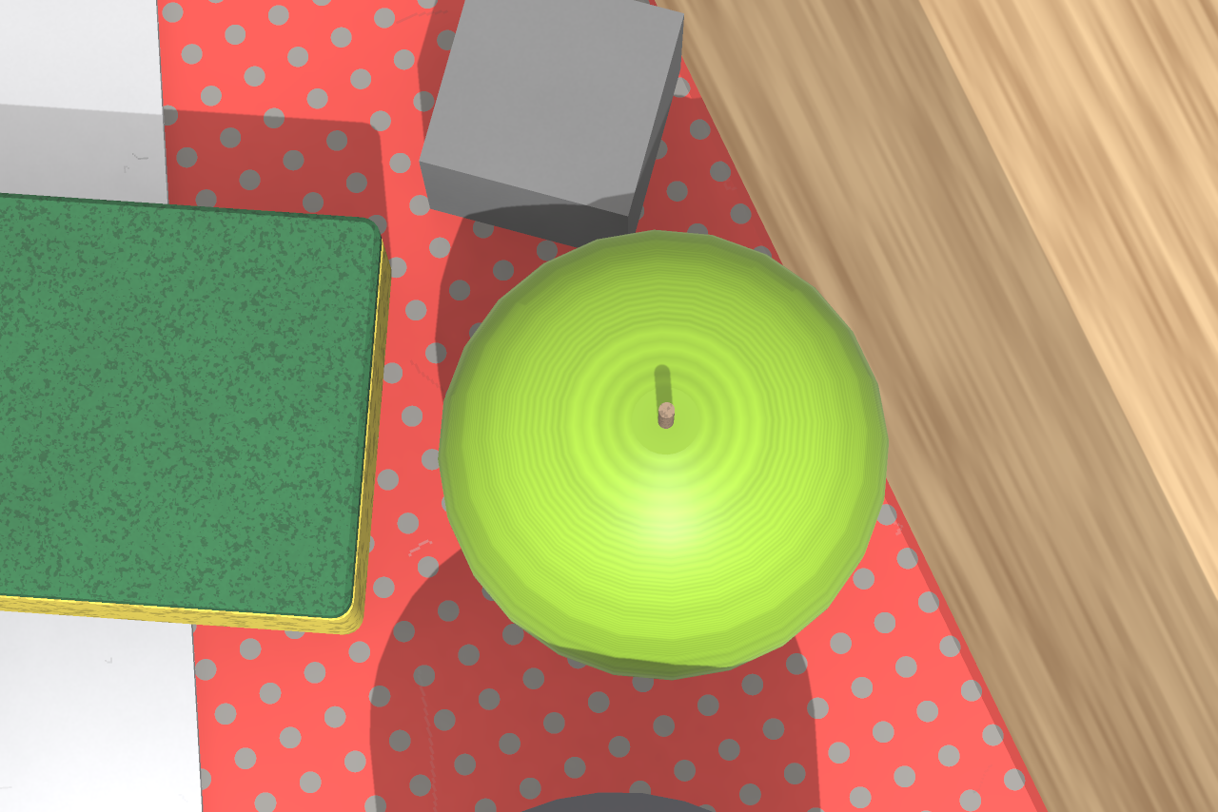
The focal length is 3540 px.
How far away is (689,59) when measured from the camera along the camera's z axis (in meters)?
1.332

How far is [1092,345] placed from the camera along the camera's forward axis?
1313 millimetres

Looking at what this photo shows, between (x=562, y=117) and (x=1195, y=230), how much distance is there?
759 millimetres

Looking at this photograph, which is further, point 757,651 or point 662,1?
point 662,1

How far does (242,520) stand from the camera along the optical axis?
58.6cm

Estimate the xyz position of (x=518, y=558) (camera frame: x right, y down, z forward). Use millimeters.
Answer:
(-15, 24, 565)

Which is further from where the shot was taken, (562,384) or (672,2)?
(672,2)

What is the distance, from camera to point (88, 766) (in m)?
0.612

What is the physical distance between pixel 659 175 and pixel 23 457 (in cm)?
12.5

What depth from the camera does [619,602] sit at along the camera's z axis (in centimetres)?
56.1

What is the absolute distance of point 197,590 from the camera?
58.4 centimetres

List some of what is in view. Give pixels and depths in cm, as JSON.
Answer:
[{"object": "block", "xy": [553, 115], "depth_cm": 59.6}]

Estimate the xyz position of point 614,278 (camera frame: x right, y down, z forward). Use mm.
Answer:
(1, -21, 567)

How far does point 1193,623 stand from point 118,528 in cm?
77.2

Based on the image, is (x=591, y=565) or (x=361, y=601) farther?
(x=361, y=601)

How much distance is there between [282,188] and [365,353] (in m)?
0.054

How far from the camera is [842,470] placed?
565mm

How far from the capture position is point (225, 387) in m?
0.589
